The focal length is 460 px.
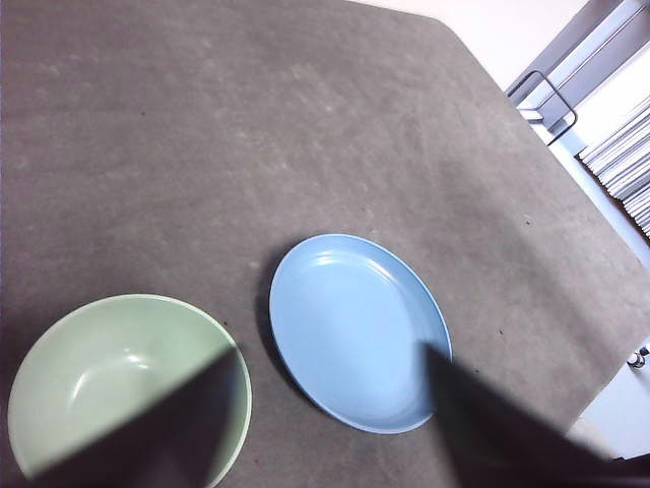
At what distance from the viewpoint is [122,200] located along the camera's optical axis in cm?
40.8

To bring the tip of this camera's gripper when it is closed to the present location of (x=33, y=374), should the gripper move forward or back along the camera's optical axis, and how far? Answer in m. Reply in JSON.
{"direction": "forward", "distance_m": 0.147}

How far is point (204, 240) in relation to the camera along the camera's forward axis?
1.404 ft

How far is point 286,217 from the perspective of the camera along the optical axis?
49.8cm

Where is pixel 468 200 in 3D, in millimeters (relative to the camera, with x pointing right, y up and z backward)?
(208, 67, -705)

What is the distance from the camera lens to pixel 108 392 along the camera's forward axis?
0.32 meters

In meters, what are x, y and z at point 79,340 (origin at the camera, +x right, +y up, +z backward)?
(-0.164, -0.062, -0.301)

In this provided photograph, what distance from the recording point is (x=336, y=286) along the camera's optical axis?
0.47 m

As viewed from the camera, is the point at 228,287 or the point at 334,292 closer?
the point at 228,287

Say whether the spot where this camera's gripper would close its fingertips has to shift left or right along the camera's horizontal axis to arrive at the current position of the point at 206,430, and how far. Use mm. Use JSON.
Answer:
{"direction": "left", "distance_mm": 26}

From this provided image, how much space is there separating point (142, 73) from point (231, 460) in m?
0.42

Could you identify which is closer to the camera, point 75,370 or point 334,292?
point 75,370

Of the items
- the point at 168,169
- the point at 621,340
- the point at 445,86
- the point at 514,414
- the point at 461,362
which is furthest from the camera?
the point at 445,86

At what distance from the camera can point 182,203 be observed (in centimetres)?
43.9

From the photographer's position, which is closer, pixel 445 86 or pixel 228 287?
pixel 228 287

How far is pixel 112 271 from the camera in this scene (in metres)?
0.37

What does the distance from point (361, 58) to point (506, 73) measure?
38.21 inches

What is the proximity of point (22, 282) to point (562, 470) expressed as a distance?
1.218 ft

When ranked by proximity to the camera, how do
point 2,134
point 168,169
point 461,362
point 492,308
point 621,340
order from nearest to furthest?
point 2,134 → point 168,169 → point 461,362 → point 492,308 → point 621,340

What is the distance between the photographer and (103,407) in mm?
316

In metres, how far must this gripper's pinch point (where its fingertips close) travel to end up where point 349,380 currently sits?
0.30

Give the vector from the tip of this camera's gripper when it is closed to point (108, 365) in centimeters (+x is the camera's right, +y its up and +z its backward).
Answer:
(-15.9, -5.5, -20.3)

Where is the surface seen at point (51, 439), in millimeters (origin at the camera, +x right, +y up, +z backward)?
(-171, -119, -281)

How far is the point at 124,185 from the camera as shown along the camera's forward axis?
0.42 m

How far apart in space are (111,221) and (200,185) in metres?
0.10

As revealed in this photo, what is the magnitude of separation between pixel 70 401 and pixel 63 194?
173 millimetres

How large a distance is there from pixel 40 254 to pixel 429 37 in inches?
35.51
